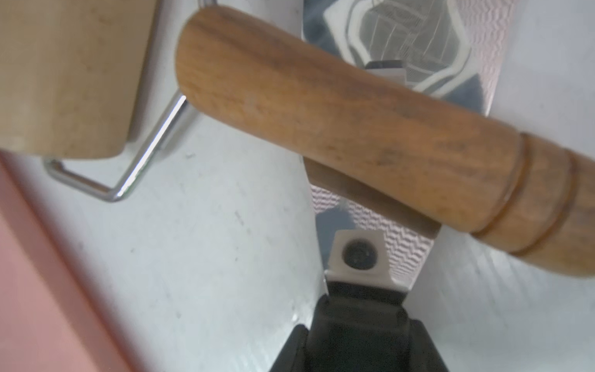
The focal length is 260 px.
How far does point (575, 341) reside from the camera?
0.243ft

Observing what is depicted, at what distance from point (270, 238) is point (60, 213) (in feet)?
0.309

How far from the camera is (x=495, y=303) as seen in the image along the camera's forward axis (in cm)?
8.0

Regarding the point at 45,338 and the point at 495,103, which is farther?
the point at 45,338

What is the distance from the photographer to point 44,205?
0.420 feet

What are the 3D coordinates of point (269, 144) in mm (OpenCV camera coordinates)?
(-9, -14, 95)

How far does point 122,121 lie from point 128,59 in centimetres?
2.0

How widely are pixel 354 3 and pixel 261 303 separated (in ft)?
0.331

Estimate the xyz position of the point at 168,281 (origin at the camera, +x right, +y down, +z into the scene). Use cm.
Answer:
(-5.2, 3.7, 11.8)

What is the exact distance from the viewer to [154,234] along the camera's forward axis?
0.115 meters

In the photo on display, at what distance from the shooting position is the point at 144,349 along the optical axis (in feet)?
0.413

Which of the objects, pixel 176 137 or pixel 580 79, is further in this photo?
pixel 176 137

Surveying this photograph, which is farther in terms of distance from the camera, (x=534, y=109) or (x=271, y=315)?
(x=271, y=315)

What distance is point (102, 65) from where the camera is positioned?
0.091 m

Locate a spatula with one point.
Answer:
(413,39)

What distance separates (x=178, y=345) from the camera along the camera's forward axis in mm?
122

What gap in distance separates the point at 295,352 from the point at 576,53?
4.33 inches

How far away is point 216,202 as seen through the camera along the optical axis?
0.103 meters
